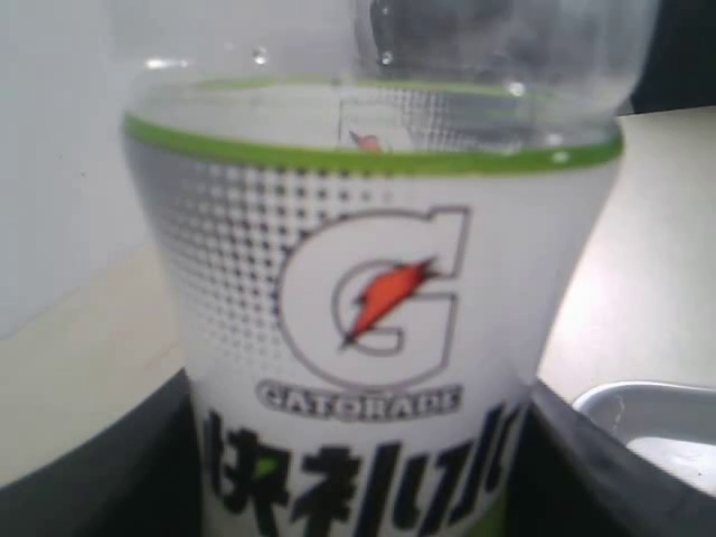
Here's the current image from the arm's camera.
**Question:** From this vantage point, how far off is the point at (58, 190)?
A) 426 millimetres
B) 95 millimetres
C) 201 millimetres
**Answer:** A

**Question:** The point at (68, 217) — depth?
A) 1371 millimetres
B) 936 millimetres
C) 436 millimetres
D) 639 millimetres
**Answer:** C

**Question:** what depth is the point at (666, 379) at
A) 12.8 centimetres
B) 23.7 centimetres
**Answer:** B

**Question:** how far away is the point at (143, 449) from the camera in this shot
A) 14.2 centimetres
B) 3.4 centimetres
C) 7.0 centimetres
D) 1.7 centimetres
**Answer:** C

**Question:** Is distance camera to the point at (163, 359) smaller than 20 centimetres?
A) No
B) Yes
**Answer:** A

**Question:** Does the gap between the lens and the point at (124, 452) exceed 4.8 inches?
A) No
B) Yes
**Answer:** A

